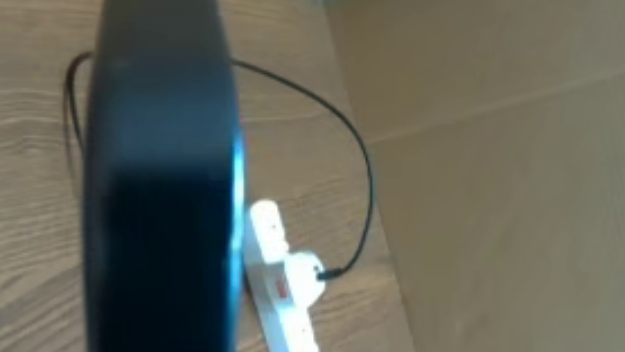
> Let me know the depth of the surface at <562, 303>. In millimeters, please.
The surface at <562, 303> sits about 990 mm away.
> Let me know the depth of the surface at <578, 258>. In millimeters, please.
The surface at <578, 258> sits about 980 mm away.
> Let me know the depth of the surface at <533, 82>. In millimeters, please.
The surface at <533, 82> sits about 987 mm away.
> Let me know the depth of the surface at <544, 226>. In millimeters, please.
The surface at <544, 226> sits about 991 mm away.
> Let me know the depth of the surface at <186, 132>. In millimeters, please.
The surface at <186, 132> sits about 51 mm away.
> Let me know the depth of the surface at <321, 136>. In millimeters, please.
The surface at <321, 136> sits about 959 mm away.
